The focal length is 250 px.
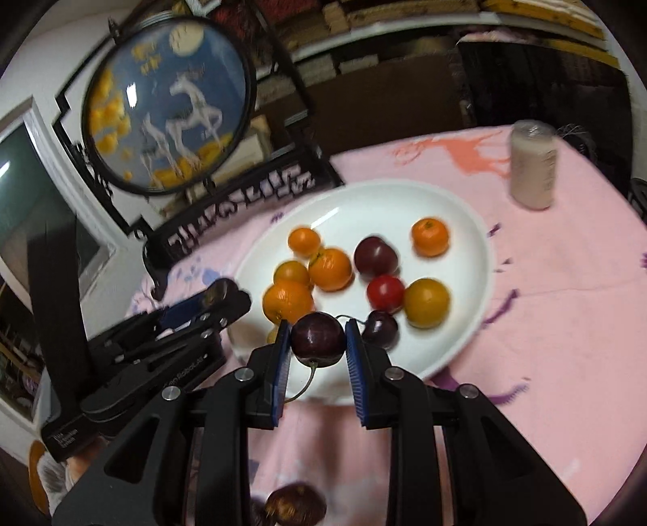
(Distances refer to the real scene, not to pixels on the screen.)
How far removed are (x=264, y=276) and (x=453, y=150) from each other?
1.181ft

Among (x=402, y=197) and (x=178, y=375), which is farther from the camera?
(x=402, y=197)

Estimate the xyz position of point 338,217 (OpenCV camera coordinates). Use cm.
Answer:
(2.3, -5.8, 30.9)

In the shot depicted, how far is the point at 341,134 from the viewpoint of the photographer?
37.99 inches

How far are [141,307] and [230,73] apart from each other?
44.8 centimetres

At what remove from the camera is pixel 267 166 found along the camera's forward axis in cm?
36.3

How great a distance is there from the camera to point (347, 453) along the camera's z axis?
137mm

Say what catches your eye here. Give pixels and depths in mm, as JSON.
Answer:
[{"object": "cherry", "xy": [318, 333], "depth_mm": 111}]

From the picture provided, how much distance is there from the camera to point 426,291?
16.0cm

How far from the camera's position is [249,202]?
39.9 centimetres

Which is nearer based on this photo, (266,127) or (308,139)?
(308,139)

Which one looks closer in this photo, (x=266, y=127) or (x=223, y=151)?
(x=223, y=151)

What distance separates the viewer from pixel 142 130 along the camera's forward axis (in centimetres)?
27.1

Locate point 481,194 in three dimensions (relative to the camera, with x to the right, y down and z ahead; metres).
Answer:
(0.202, -0.087, 0.255)

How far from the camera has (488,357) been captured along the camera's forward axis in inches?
5.61

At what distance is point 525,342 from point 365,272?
150 mm

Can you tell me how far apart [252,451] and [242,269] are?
19.7 cm

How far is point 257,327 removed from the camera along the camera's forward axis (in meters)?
0.234
